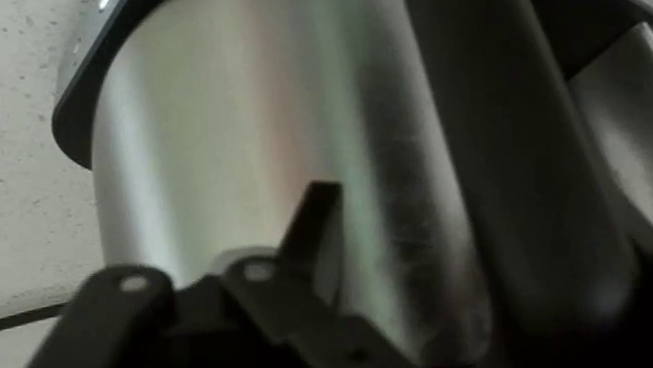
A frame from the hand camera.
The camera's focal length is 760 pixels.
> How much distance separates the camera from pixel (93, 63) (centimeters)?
around 25.7 centimeters
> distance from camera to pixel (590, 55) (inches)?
around 11.5 inches
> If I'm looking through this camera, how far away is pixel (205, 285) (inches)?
around 4.7 inches
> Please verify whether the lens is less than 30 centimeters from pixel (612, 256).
yep
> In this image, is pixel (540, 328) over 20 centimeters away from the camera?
nope
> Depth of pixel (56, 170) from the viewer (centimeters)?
around 35.5 centimeters
